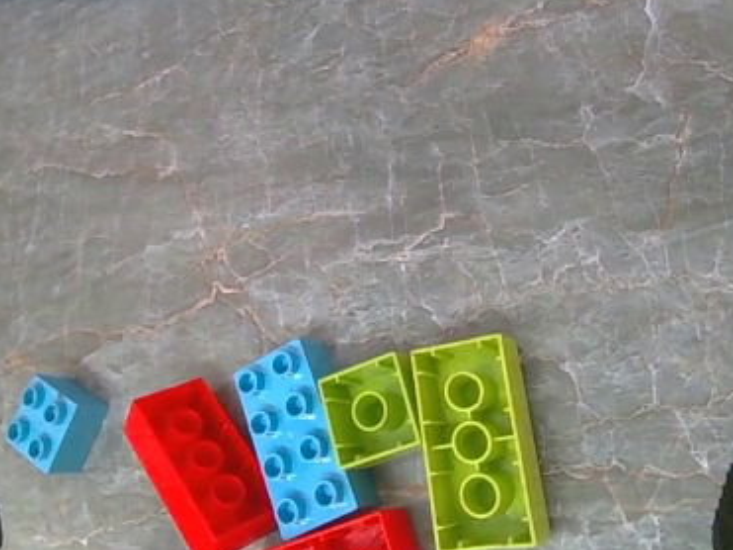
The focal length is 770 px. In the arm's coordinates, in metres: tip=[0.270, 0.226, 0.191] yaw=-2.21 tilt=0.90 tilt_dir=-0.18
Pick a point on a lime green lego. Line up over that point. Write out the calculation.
Lime green lego: at (487, 491)
Spot straight below the gripper: (626, 478)
Error right in the picture ≈ -0.041 m
Error up in the picture ≈ -0.004 m
Picture right, in the arm's axes = (cos(yaw), sin(yaw)) = (cos(-2.21), sin(-2.21)) = (-0.597, -0.803)
Picture up, in the arm's axes = (-sin(yaw), cos(yaw)) = (0.803, -0.597)
Move = error right × picture right + error up × picture up = -0.041 × (-0.597, -0.803) + (-0.004) × (0.803, -0.597) = (0.021, 0.035) m
New position = tip + move = (0.270, 0.226) + (0.021, 0.035) = (0.291, 0.261) m
Distance to move = √(0.021² + 0.035²) = 0.041 m
Lined up before moving (within 0.02 m)? 0.041 ≥ 0.02, so no
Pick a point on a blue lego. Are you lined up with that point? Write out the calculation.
Blue lego: at (315, 491)
Spot straight below the gripper: (626, 478)
Error right in the picture ≈ -0.099 m
Error up in the picture ≈ -0.005 m
Picture right, in the arm's axes = (cos(yaw), sin(yaw)) = (cos(-2.21), sin(-2.21)) = (-0.597, -0.803)
Picture up, in the arm's axes = (-sin(yaw), cos(yaw)) = (0.803, -0.597)
Move = error right × picture right + error up × picture up = -0.099 × (-0.597, -0.803) + (-0.005) × (0.803, -0.597) = (0.055, 0.082) m
New position = tip + move = (0.270, 0.226) + (0.055, 0.082) = (0.325, 0.308) m
Distance to move = √(0.055² + 0.082²) = 0.099 m
Lined up (within 0.02 m)? 0.099 ≥ 0.02, so no
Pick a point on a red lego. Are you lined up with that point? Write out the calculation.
Red lego: at (200, 465)
Spot straight below the gripper: (626, 478)
Error right in the picture ≈ -0.149 m
Error up in the picture ≈ 0.004 m
Picture right, in the arm's axes = (cos(yaw), sin(yaw)) = (cos(-2.21), sin(-2.21)) = (-0.597, -0.803)
Picture up, in the arm's axes = (-sin(yaw), cos(yaw)) = (0.803, -0.597)
Move = error right × picture right + error up × picture up = -0.149 × (-0.597, -0.803) + 0.004 × (0.803, -0.597) = (0.092, 0.117) m
New position = tip + move = (0.270, 0.226) + (0.092, 0.117) = (0.362, 0.343) m
Distance to move = √(0.092² + 0.117²) = 0.149 m
Lined up (within 0.02 m)? 0.149 ≥ 0.02, so no
